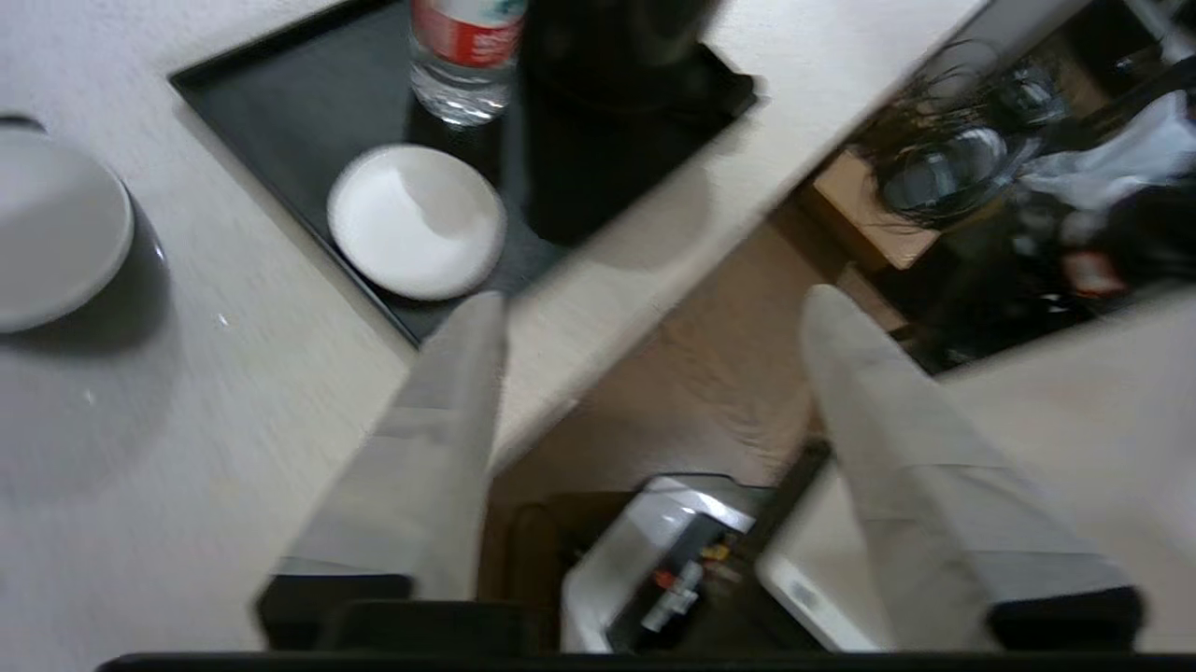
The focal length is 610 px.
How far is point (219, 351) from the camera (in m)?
0.350
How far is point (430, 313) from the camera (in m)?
0.391
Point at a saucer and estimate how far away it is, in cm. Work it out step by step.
Position in the image: (417, 220)
Edge pixels: (337, 179), (495, 263)
Size in pixels = sqrt((495 - 337)^2 + (263 - 179)^2) = 179 px
Real size ≈ 11.5 cm
Depth = focal length * real size / size in pixels = 610 * 11.5 / 179 = 39.2 cm
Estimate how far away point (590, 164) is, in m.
0.464
